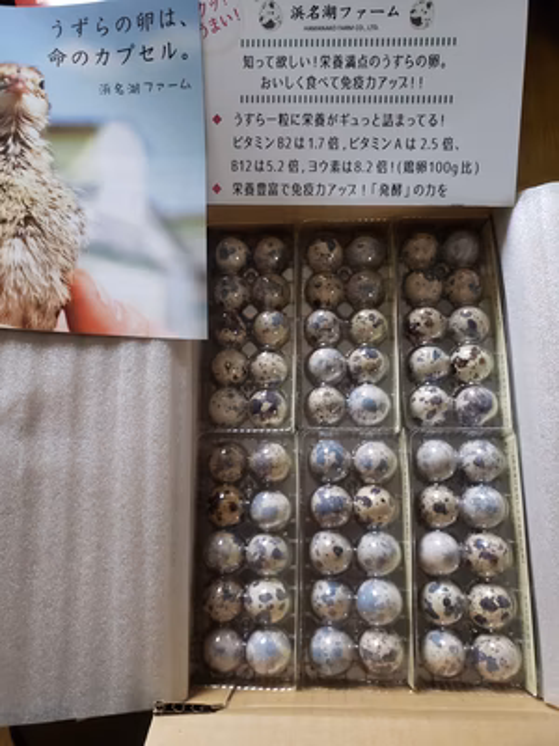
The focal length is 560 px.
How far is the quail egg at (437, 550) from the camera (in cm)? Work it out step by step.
Edges: (439, 530), (439, 576)
Actual size ≈ 2.8 cm
Size in pixels = 576 - 530 = 46 px
Distance from the camera = focal length × actual size / size in pixels = 560 × 2.8 / 46 = 34.1 cm
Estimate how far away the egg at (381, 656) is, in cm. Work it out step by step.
Edges: (379, 630), (379, 677)
Actual size ≈ 2.8 cm
Size in pixels = 677 - 630 = 47 px
Distance from the camera = focal length × actual size / size in pixels = 560 × 2.8 / 47 = 33.4 cm
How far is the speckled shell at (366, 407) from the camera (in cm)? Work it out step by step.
Edges: (347, 405), (391, 405)
Actual size ≈ 3.0 cm
Size in pixels = 391 - 347 = 44 px
Distance from the camera = focal length × actual size / size in pixels = 560 × 3.0 / 44 = 38.2 cm
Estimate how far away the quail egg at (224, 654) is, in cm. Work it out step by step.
Edges: (224, 628), (224, 674)
Actual size ≈ 2.8 cm
Size in pixels = 674 - 628 = 46 px
Distance from the camera = focal length × actual size / size in pixels = 560 × 2.8 / 46 = 34.1 cm
